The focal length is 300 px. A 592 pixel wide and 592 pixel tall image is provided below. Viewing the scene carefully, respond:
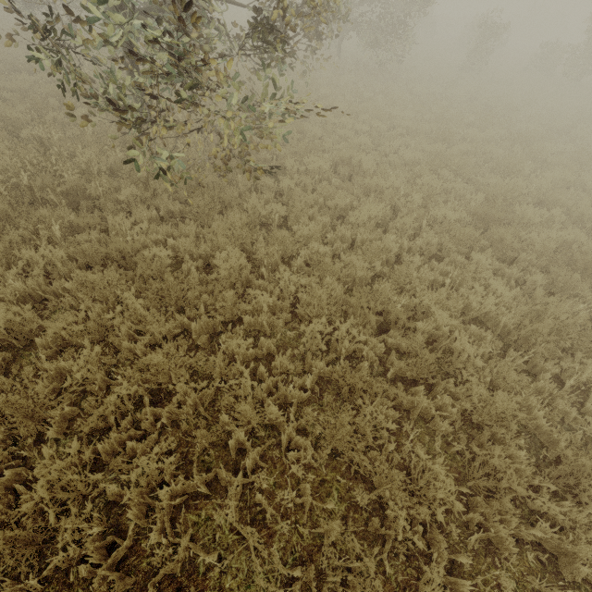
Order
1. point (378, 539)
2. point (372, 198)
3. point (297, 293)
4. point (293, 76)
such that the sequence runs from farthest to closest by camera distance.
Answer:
1. point (293, 76)
2. point (372, 198)
3. point (297, 293)
4. point (378, 539)

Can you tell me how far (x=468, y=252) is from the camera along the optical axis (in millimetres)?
6320

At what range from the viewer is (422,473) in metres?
3.45

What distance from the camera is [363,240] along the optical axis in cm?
603

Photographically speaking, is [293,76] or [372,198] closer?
[372,198]

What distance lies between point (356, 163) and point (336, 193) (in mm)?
1862

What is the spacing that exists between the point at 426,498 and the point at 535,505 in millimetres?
1192

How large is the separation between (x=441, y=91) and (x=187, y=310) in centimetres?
1772

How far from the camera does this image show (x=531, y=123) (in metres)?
12.5

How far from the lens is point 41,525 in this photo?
2871 mm

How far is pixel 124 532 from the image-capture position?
2889 millimetres

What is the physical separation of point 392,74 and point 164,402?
1953 centimetres

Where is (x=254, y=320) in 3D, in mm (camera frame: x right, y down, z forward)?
(-628, 374, 4516)

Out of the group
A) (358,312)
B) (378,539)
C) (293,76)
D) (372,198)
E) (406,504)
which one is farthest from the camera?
(293,76)

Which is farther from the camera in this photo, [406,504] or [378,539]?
[378,539]

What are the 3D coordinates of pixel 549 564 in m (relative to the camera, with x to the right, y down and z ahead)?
(2.56, 2.70, 2.98)

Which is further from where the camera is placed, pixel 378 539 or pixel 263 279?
pixel 263 279

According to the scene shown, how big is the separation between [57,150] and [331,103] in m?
9.59

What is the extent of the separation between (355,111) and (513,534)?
1284 centimetres

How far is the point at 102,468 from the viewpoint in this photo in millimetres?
3230

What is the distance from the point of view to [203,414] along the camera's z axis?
3.38 m

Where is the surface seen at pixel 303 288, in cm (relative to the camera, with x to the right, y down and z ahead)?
(14, -14, 517)

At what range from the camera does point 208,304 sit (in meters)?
4.30
